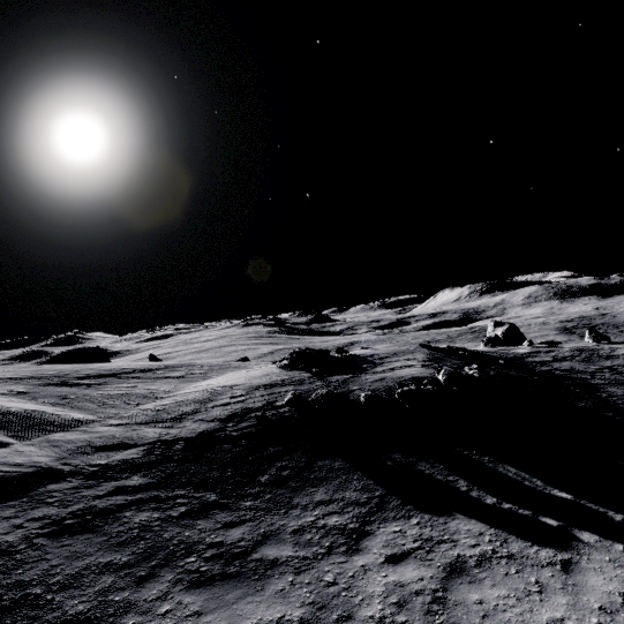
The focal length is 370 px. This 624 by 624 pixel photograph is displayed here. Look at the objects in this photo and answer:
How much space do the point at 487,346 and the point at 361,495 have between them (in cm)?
3706

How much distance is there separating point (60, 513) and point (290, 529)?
6.17m

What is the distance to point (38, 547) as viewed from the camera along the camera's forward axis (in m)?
8.42

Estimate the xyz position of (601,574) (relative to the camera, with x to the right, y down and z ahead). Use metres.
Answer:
(5.48, 5.01, 7.18)

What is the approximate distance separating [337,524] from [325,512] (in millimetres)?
592

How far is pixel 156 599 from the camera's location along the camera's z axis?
7.17 metres

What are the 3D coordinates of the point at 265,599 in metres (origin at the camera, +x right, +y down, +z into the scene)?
(-0.88, 5.48, 7.09)

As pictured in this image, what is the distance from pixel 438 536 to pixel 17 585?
890 cm

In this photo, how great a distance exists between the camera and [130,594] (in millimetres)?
7273

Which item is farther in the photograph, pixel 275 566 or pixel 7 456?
pixel 7 456

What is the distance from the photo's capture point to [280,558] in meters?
8.19

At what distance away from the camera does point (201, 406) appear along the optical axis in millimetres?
18739

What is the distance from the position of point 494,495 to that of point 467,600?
13.0ft

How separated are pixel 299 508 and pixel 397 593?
367 cm

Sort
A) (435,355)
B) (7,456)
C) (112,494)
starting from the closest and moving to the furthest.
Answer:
1. (112,494)
2. (7,456)
3. (435,355)

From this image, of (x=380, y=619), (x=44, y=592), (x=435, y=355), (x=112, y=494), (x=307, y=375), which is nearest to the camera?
(x=380, y=619)

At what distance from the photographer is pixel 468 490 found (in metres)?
10.4

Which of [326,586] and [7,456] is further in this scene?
[7,456]

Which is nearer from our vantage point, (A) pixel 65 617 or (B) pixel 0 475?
(A) pixel 65 617

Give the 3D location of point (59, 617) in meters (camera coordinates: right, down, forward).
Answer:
(-4.57, 5.55, 6.69)

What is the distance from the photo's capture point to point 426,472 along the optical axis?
449 inches

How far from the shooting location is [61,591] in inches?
286

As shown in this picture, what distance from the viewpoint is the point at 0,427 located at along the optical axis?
15132 mm
